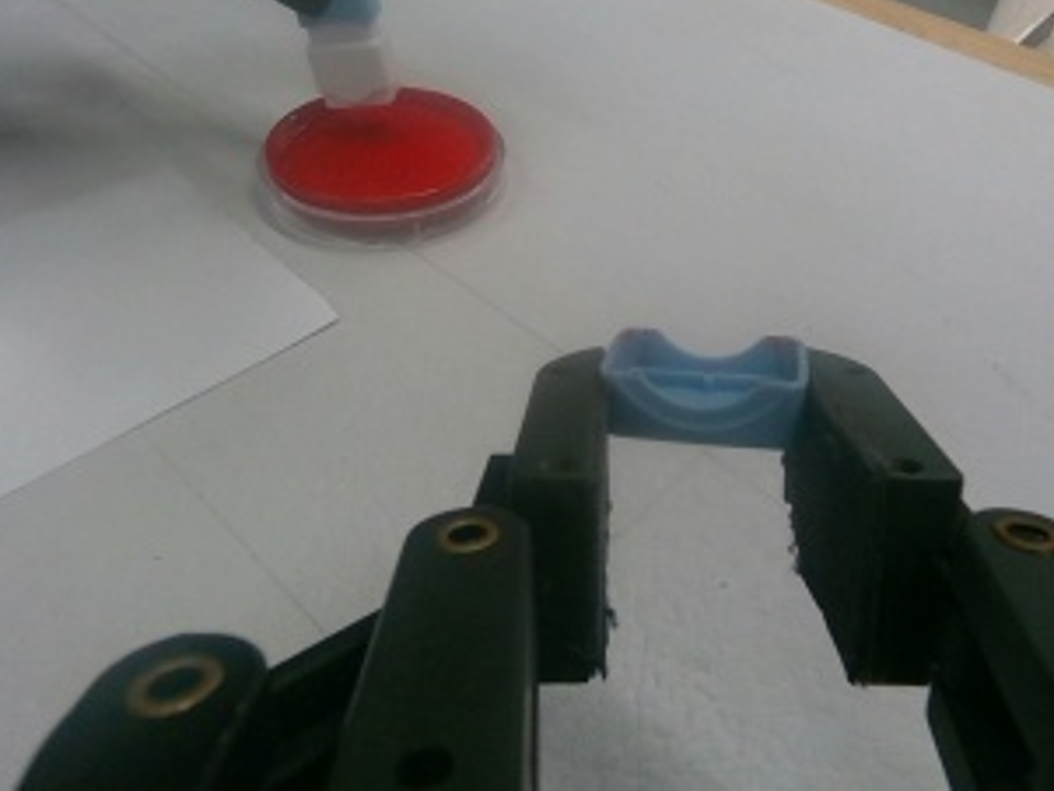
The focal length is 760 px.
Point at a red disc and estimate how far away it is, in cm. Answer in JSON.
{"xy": [390, 159], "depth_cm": 25.2}
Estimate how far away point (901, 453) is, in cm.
7.6
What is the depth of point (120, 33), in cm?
32.4
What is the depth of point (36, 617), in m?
0.15
